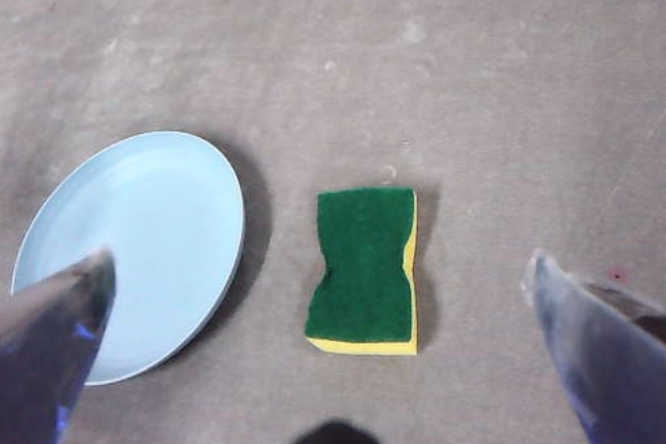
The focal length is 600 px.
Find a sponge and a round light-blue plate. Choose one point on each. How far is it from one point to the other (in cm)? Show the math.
Sponge: pixel (362, 313), depth ≈ 35.9 cm
Round light-blue plate: pixel (157, 199), depth ≈ 49.3 cm
Difference in the image plane ≈ 16.9 cm
Depth difference = 49.3 − 35.9 = 13.4 cm
Distance = √(difference in the image plane² + depth difference²) = √(16.9² + 13.4²) = 21.6 cm
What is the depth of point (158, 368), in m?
0.424
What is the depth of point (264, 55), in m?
0.542
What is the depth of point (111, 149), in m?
0.514
